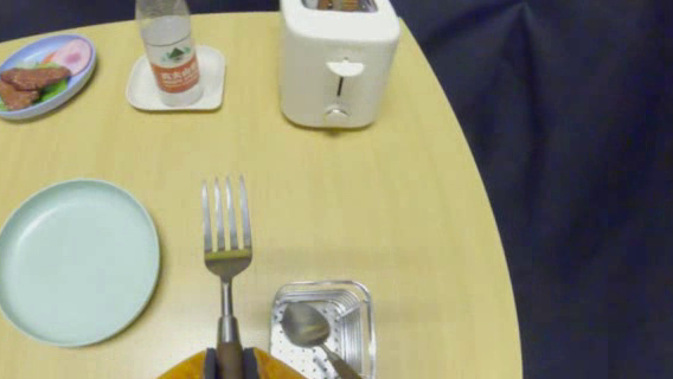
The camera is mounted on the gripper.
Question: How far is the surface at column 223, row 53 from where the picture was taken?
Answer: 55.6 centimeters

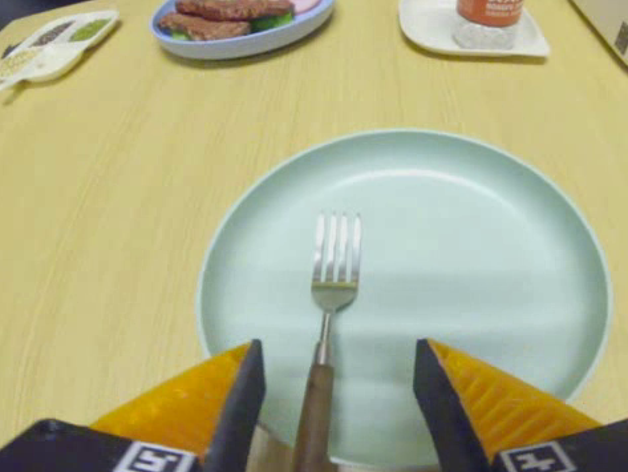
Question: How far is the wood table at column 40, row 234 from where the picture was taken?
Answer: 27.3 centimeters

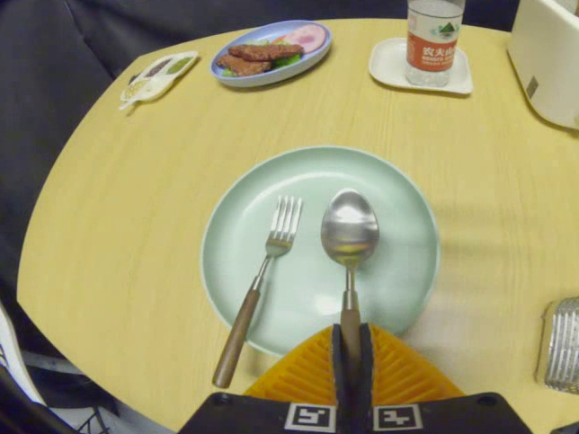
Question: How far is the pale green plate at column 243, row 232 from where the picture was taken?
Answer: 28.1 centimeters

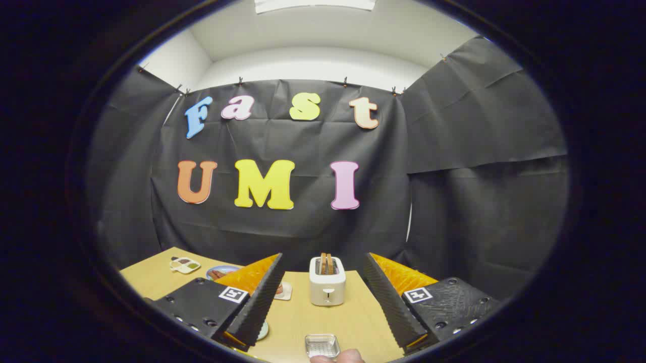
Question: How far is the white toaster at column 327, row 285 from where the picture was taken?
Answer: 42.0 centimeters

